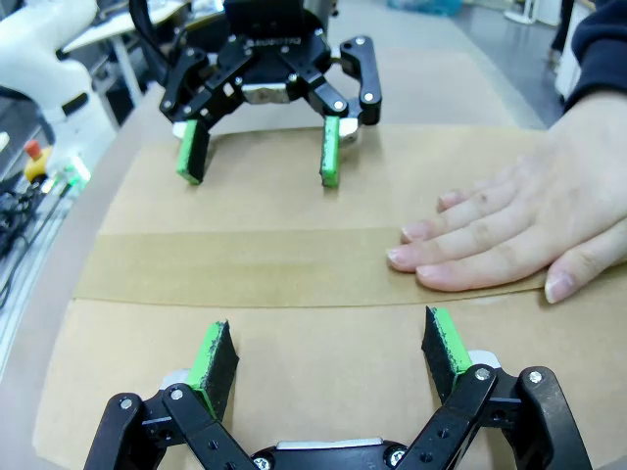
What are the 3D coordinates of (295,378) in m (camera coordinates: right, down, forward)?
(-0.008, 0.058, 0.144)

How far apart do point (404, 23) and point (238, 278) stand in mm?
3346

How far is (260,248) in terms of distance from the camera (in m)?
0.19

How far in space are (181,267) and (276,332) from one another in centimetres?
6.8

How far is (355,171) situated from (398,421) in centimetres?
15.2

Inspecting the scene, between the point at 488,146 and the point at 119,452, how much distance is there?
27.1cm

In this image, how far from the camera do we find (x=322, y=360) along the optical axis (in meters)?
0.15

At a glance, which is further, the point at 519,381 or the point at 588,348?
the point at 588,348

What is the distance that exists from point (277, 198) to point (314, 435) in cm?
13.7

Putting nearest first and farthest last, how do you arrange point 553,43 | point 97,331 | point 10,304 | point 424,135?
point 97,331, point 424,135, point 10,304, point 553,43

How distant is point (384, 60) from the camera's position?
56.6 centimetres

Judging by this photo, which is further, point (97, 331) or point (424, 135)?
point (424, 135)

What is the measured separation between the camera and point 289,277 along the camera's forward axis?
0.18m

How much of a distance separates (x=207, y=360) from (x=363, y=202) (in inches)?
5.23

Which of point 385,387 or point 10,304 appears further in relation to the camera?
point 10,304

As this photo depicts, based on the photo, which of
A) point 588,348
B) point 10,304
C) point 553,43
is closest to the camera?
point 588,348

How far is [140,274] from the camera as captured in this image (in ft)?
0.61

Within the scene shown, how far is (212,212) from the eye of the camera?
0.21m

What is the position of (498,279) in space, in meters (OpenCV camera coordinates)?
(0.089, 0.018, 0.157)

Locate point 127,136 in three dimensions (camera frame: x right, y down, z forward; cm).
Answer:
(-28.2, -16.1, 47.3)

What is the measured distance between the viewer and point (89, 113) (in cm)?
51.0

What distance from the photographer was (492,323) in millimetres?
150

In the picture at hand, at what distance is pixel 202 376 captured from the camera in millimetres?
102
